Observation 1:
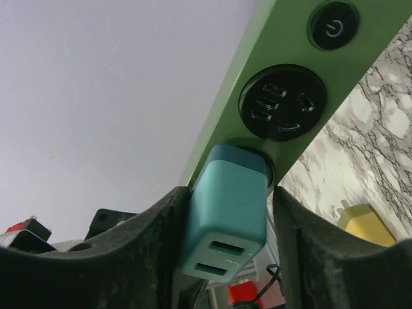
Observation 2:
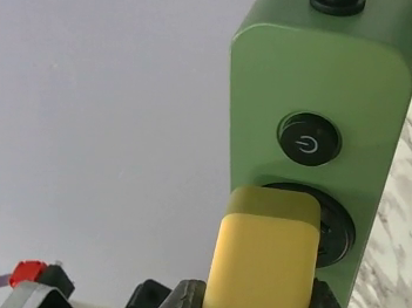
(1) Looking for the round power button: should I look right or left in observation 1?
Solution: right
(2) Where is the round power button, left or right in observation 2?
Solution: right
